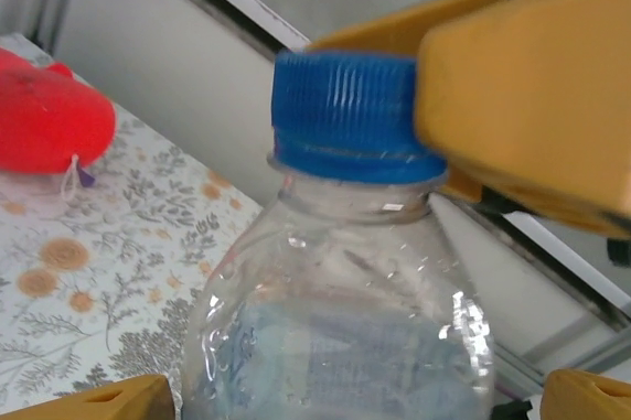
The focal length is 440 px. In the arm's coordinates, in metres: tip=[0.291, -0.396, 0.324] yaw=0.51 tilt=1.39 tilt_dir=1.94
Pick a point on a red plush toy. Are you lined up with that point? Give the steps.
Red plush toy: at (57, 122)
Going straight down, the gripper lands at: (357, 394)
Error right in the picture ~ -0.183 m
Error up in the picture ~ 0.333 m
Picture right, in the arm's axes = (cos(yaw), sin(yaw)) = (cos(0.51), sin(0.51)) = (0.873, 0.488)
Picture up, in the arm's axes = (-sin(yaw), cos(yaw)) = (-0.488, 0.873)
Move = error right * picture right + error up * picture up = -0.183 * (0.873, 0.488) + 0.333 * (-0.488, 0.873) = (-0.322, 0.201) m
New position = tip + move = (0.291, -0.396) + (-0.322, 0.201) = (-0.031, -0.195) m
Length of the move = sqrt((-0.322)**2 + 0.201**2) = 0.380 m
Lined up (within 0.02 m)? 0.380 >= 0.02, so no
